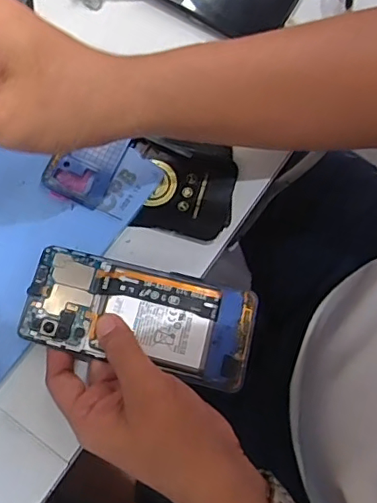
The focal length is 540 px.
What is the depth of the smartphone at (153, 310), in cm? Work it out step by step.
Edges: (27, 290), (250, 345)
True span across the line of sight ~ 16.1 cm
Span in pixels = sqrt((250 - 27)**2 + (345 - 290)**2) = 230 px
Depth = focal length * true span / span in pixels = 540 * 16.1 / 230 = 37.8 cm
